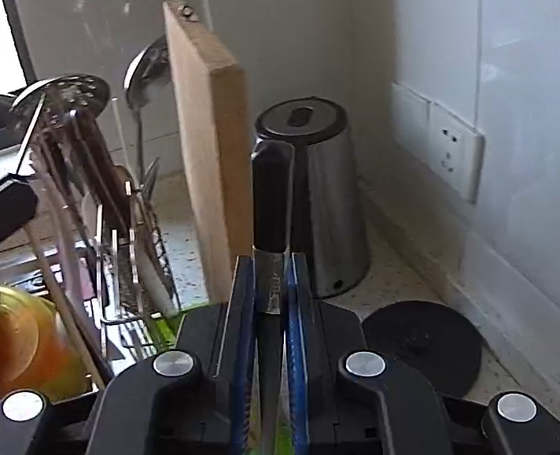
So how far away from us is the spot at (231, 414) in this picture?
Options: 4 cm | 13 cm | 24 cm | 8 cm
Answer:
8 cm
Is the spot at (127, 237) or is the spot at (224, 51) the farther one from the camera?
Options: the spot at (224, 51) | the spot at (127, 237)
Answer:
the spot at (127, 237)
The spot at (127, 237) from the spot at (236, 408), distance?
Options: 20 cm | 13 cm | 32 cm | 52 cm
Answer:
32 cm
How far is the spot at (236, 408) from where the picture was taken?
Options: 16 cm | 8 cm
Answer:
8 cm
